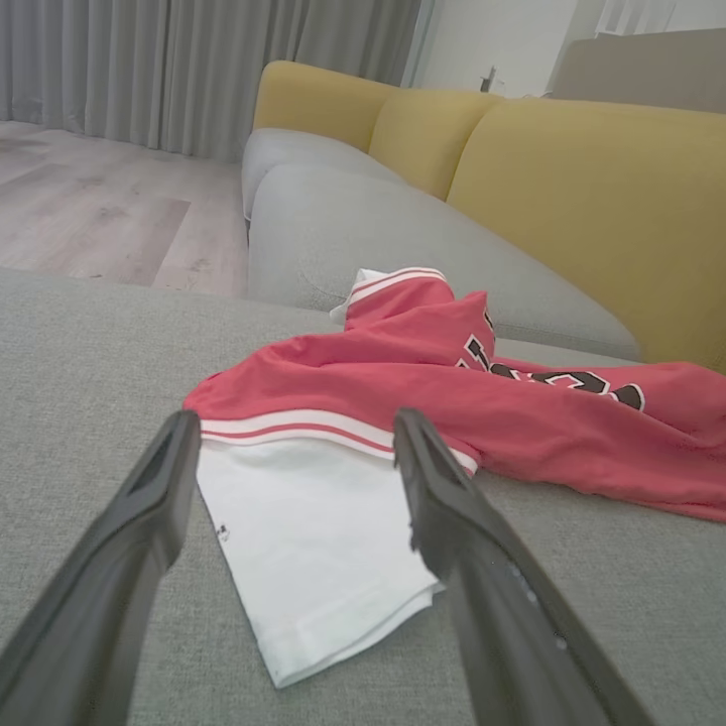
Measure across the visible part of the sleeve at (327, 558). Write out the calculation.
Actual span ≈ 10.1 cm
Endpoints: (283, 440), (362, 652)
Apparent span = sqrt((362 - 283)^2 + (652 - 440)^2) = 226 px
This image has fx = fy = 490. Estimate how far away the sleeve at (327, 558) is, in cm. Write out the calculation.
Distance = focal length * actual span / apparent span = 490 * 10.1 / 226 = 21.9 cm
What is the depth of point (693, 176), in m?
0.73
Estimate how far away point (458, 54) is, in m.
2.47
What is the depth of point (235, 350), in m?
0.34
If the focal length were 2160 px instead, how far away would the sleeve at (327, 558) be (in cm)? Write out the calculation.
Distance = focal length * actual span / apparent span = 2160 * 10.1 / 226 = 96.5 cm
